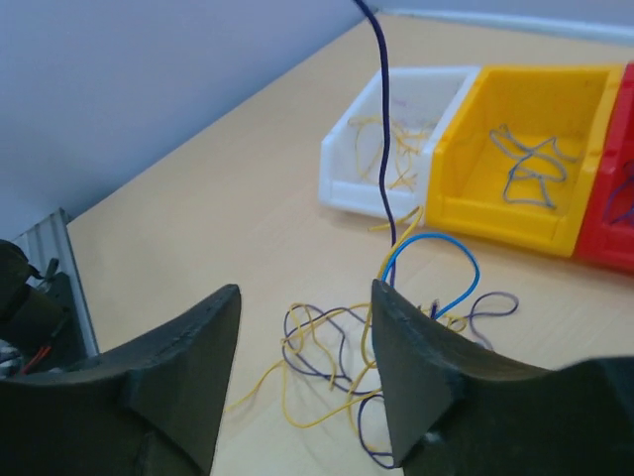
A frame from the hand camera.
Q: You're trying to reach the white bin at (426, 94). Move left or right? Use a full sentence.
A: From the hand's current position, the white bin at (426, 94) is to the right.
Q: In 3D, how far are the fingertips from the yellow bin at (489, 192)? Use a full sentence.
A: The Euclidean distance from the gripper fingertips to the yellow bin at (489, 192) is 0.302 m.
Q: how far forward along the gripper's pointing direction is the white bin at (426, 94) relative to the finger tips
Use a full sentence.
A: To be level with the white bin at (426, 94), the gripper must still advance 0.337 m.
